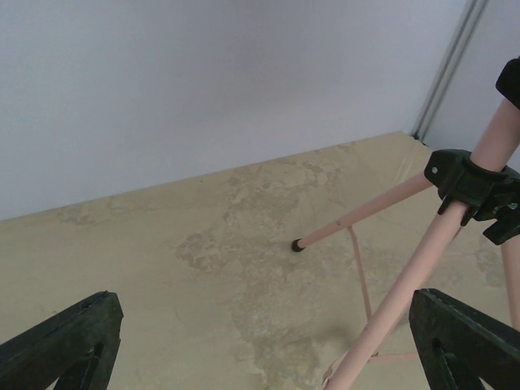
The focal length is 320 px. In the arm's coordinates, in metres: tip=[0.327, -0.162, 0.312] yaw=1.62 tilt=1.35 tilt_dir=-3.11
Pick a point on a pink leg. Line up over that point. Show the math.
Pink leg: pixel (374, 206)
Going straight down, the gripper lands: below the picture
Error right in the picture ≈ 0.129 m
Error up in the picture ≈ 0.206 m
Picture right, in the arm's axes = (cos(yaw), sin(yaw)) = (cos(1.62), sin(1.62)) = (-0.049, 0.999)
Picture up, in the arm's axes = (-sin(yaw), cos(yaw)) = (-0.999, -0.049)
Move = error right × picture right + error up × picture up = 0.129 × (-0.049, 0.999) + 0.206 × (-0.999, -0.049) = (-0.212, 0.119) m
New position = tip + move = (0.327, -0.162) + (-0.212, 0.119) = (0.115, -0.043) m
Length of the move = √((-0.212)² + 0.119²) = 0.243 m
Lined up to begin with (within 0.02 m)? 0.243 ≥ 0.02, so no
